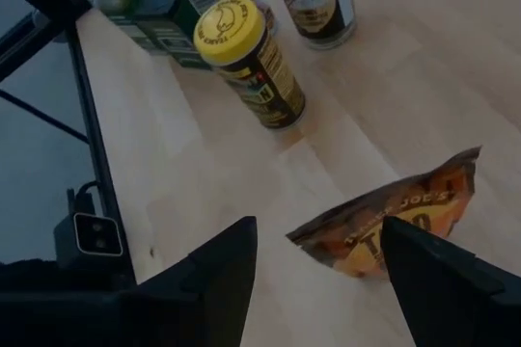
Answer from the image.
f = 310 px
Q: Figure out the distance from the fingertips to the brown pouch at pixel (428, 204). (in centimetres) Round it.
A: 6
